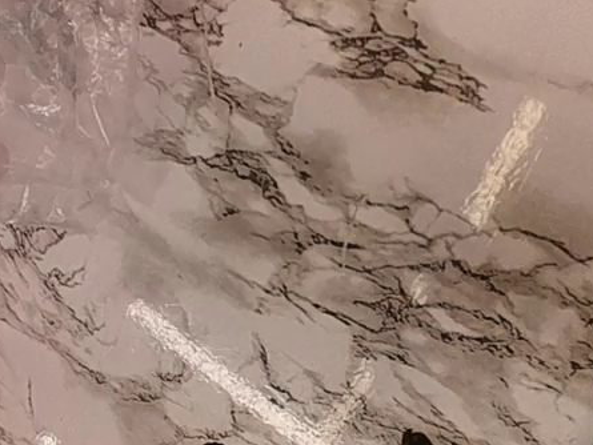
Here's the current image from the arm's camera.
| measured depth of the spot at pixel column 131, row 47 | 9 inches |
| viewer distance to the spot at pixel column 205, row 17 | 8 inches |
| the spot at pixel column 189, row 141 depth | 8 inches |
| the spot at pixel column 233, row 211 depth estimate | 8 inches |
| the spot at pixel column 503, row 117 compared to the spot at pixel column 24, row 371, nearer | the spot at pixel column 503, row 117 |
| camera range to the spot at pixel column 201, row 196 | 8 inches |
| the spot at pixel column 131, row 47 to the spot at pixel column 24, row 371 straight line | 8 inches |
